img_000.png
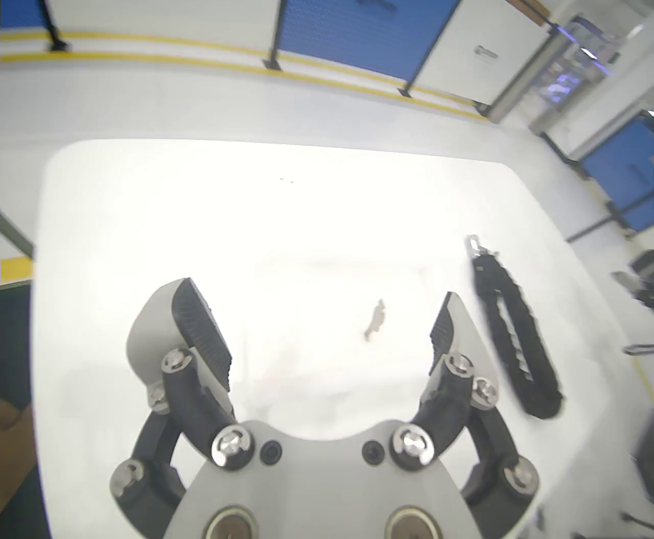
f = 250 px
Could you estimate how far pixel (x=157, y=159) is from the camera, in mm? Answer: 293 mm
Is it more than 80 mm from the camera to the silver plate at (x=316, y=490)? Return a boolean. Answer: false
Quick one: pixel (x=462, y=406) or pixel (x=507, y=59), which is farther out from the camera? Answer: pixel (x=507, y=59)
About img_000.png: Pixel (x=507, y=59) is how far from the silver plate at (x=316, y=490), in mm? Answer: 3892 mm
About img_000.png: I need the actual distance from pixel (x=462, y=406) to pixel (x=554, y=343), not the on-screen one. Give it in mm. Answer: 501 mm
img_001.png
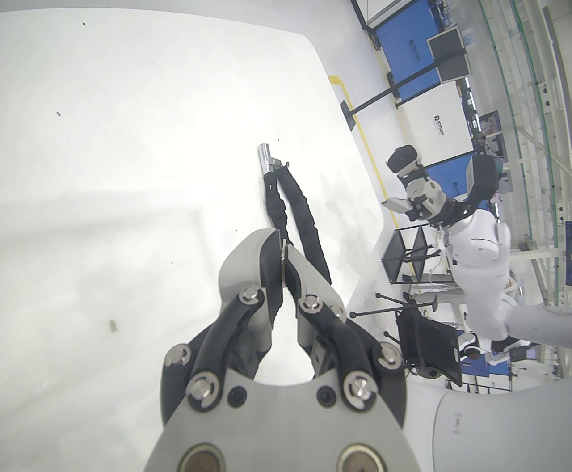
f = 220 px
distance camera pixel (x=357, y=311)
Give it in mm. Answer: 2034 mm
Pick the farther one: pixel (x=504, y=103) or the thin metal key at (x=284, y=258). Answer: pixel (x=504, y=103)
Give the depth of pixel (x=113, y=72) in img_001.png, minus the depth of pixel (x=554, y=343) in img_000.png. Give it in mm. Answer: -189 mm
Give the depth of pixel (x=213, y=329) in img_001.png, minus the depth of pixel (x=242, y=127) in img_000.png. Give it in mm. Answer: -1469 mm
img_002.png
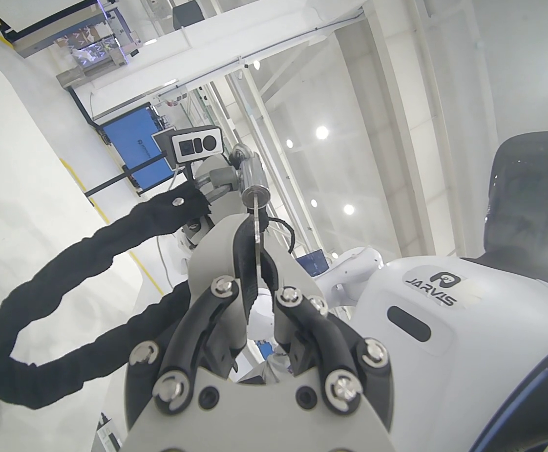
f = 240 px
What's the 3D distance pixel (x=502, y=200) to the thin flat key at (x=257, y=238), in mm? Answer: 495 mm
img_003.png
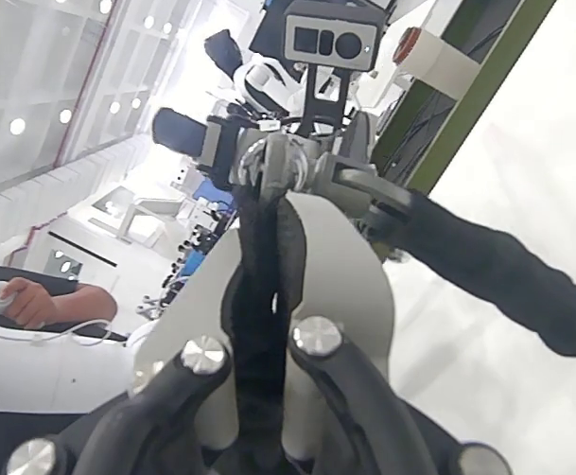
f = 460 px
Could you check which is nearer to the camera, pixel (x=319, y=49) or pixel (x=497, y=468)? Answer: pixel (x=497, y=468)
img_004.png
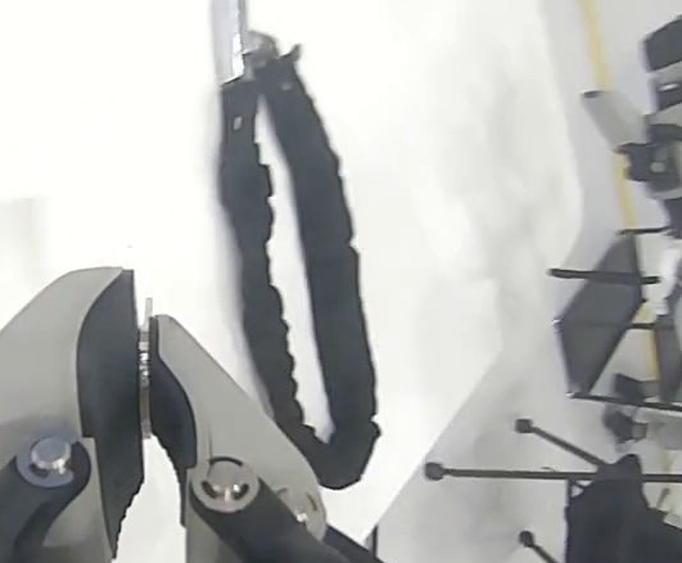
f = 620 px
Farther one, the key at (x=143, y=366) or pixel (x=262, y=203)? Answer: pixel (x=262, y=203)
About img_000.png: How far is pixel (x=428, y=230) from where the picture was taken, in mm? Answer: 413 mm
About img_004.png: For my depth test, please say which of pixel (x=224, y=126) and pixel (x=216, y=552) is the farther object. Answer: pixel (x=224, y=126)
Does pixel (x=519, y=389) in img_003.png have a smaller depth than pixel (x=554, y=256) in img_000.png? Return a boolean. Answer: true
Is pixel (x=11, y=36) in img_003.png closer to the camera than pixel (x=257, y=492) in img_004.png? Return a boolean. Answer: false
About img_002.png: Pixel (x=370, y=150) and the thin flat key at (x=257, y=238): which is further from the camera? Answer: pixel (x=370, y=150)
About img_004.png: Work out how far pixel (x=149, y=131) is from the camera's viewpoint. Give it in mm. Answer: 312 mm
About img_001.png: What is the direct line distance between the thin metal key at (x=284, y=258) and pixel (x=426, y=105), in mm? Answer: 5005 mm
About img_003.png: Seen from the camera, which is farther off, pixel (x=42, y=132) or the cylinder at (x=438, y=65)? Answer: pixel (x=42, y=132)
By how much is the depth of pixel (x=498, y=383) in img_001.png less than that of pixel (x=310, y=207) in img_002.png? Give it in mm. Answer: 2908 mm
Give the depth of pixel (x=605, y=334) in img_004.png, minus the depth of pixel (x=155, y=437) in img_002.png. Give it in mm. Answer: 2801 mm
